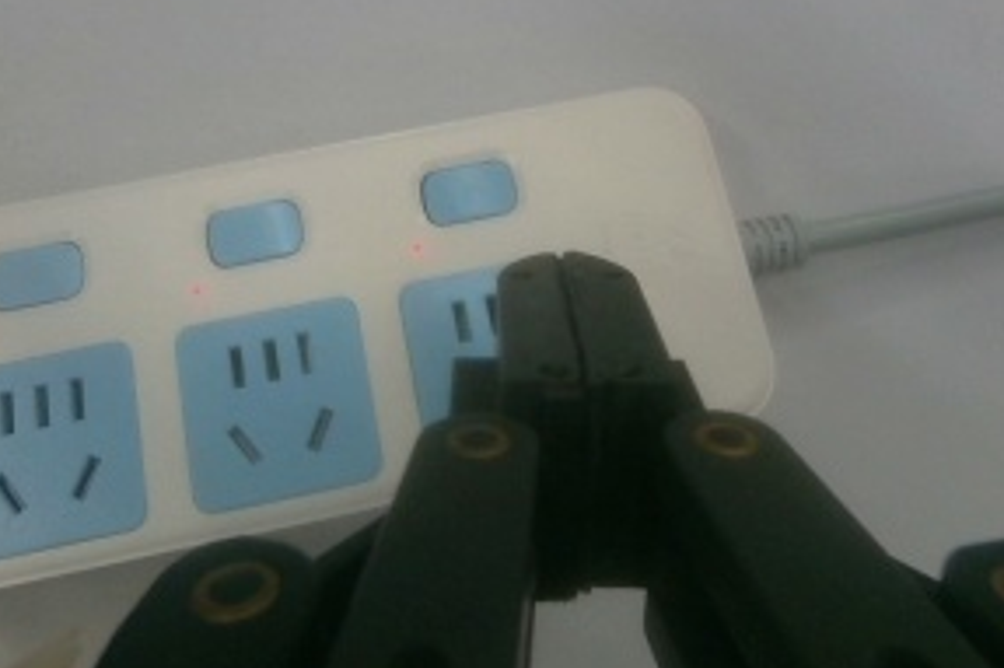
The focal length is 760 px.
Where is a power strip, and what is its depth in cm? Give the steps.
Position in the image: (162, 347)
Opposite edges: (262, 162), (333, 515)
Span in the image = √((333 − 262)² + (515 − 162)²) = 360 px
Actual span ≈ 6.9 cm
Depth = focal length × actual span ÷ span in the image = 760 × 6.9 ÷ 360 = 14.6 cm
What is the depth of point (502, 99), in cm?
18.7
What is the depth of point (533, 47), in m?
0.190
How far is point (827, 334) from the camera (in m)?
0.174
